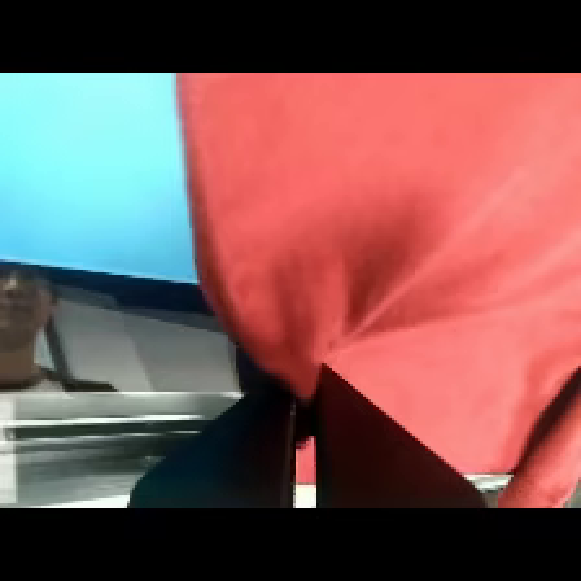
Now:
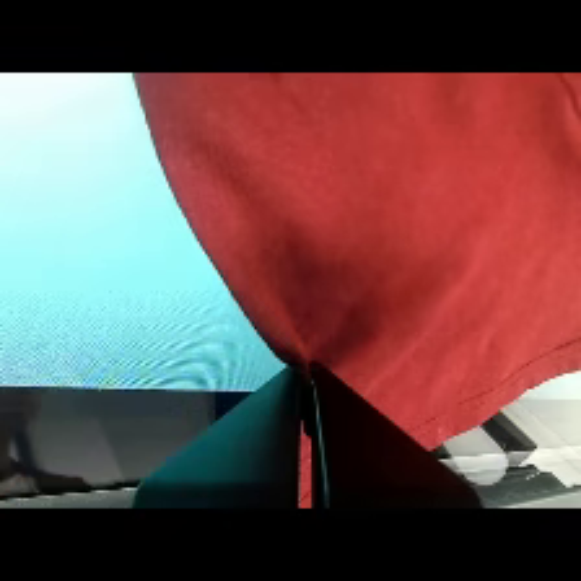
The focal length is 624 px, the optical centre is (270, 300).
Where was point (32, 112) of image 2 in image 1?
out of view
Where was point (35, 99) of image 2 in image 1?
out of view
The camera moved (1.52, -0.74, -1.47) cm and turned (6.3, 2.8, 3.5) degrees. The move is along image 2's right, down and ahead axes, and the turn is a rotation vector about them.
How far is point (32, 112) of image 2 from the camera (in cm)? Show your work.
Same point in image 1: out of view, so can't triangulate
Depth by eye ≈ 10.4 cm
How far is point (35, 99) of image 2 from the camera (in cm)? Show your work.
Same point in image 1: out of view, so can't triangulate
Depth by eye ≈ 10.3 cm
